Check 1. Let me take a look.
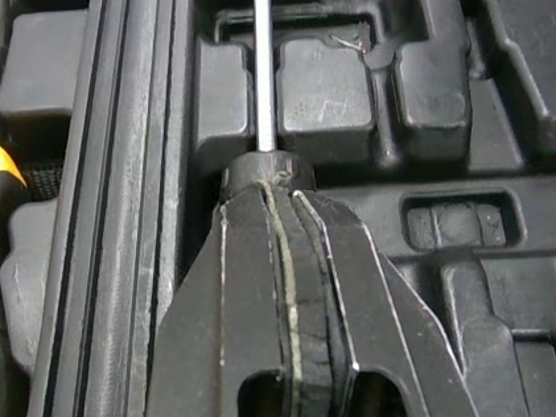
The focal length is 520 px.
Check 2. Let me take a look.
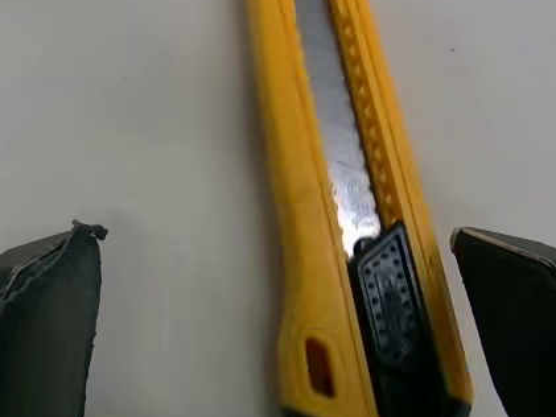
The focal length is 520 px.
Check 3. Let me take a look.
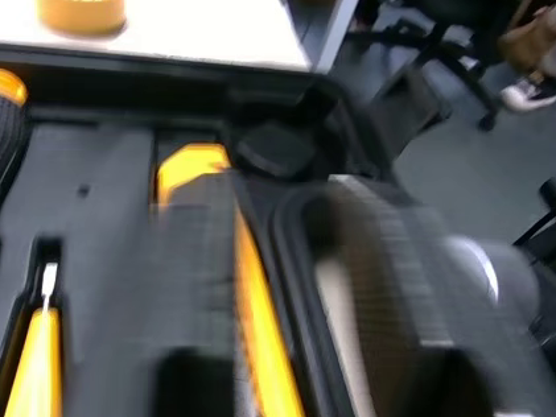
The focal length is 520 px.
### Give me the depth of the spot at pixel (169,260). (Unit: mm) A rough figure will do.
69

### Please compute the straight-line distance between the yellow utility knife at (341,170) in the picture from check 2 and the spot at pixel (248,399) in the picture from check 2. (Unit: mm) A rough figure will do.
49

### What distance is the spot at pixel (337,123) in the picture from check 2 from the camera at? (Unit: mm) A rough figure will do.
114

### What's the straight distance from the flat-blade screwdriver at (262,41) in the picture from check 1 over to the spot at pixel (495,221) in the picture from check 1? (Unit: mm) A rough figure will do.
67

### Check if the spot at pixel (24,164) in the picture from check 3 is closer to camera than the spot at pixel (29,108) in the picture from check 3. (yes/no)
Yes.

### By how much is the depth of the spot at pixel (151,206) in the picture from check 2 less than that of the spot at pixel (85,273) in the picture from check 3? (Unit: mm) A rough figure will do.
25

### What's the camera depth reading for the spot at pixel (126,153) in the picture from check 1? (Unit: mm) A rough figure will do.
104

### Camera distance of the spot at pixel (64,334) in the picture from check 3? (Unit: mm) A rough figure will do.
122

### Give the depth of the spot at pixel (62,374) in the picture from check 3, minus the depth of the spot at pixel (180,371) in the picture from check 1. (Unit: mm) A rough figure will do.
60

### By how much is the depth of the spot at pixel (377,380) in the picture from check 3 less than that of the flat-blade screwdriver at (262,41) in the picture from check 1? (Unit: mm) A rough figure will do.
50

